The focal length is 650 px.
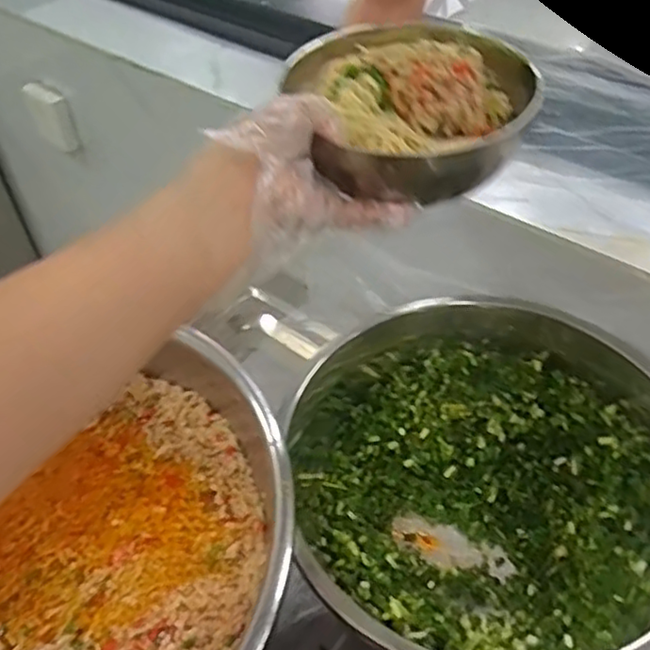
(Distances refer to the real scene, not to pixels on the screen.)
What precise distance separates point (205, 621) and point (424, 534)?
0.240m

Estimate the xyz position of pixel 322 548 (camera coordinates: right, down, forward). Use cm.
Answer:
(-0.2, 20.4, 59.5)

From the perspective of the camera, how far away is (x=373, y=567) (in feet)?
1.942

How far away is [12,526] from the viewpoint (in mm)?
573

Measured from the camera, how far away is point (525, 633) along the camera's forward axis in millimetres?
573

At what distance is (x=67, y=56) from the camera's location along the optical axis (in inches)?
41.17

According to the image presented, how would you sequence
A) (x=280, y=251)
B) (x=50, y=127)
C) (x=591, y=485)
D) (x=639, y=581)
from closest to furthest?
(x=280, y=251), (x=639, y=581), (x=591, y=485), (x=50, y=127)

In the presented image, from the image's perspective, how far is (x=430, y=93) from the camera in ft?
1.339

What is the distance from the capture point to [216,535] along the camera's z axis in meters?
0.564

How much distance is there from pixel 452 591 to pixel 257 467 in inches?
8.48

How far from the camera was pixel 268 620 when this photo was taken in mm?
438

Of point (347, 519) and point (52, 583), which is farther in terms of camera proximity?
point (347, 519)

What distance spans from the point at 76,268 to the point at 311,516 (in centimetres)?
37.5

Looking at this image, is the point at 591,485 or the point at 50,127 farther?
the point at 50,127

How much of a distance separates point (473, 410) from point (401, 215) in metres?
0.311

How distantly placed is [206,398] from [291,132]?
34.8cm

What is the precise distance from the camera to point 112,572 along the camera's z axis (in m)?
0.543

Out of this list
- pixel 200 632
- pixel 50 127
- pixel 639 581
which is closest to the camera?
pixel 200 632

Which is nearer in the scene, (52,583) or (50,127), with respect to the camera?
(52,583)

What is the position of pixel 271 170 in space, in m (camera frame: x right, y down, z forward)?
(-0.026, -0.075, 0.318)

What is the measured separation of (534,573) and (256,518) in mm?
266

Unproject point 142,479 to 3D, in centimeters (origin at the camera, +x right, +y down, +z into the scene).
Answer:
(-16.9, 14.4, 60.8)

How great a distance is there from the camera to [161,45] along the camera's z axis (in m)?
1.127
